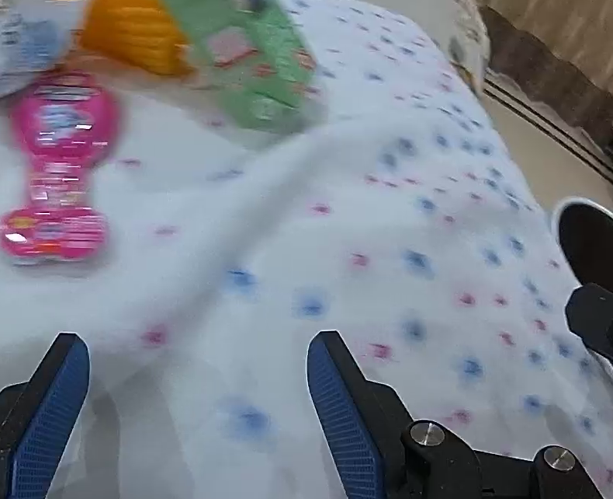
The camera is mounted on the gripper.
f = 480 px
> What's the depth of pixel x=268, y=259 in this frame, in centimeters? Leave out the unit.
17.5
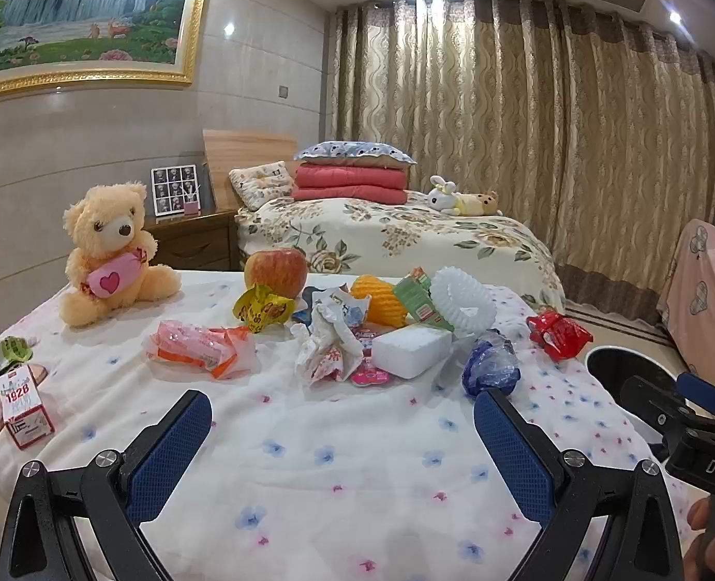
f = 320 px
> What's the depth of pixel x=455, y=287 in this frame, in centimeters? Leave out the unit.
32.4
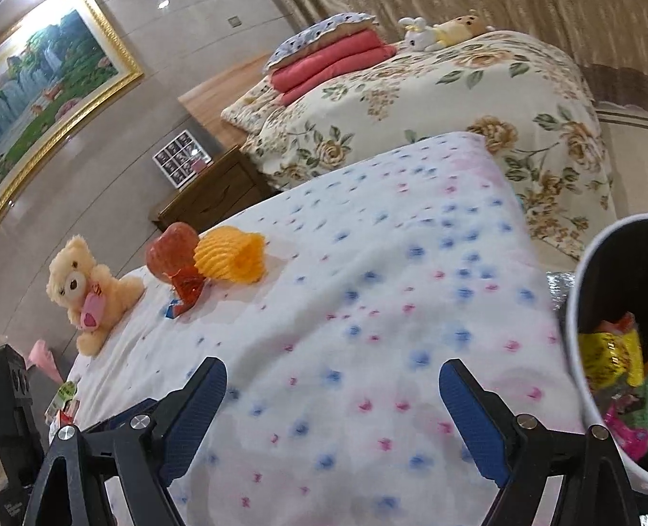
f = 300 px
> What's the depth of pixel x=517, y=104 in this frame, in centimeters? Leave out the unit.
52.8
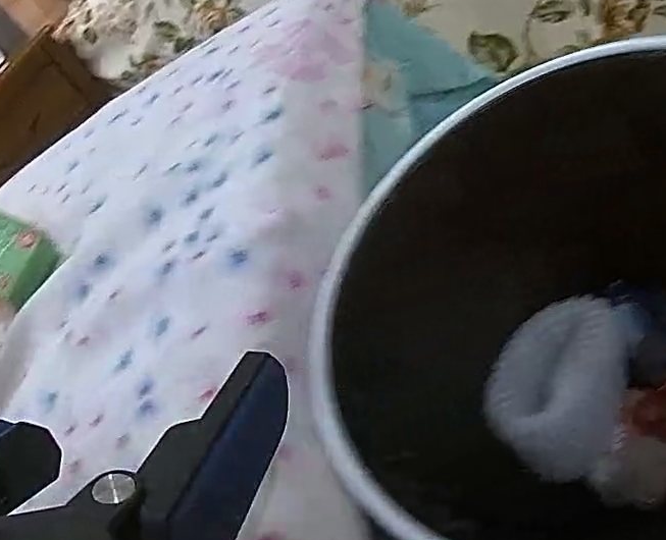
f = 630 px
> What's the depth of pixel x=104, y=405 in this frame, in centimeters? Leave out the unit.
24.1
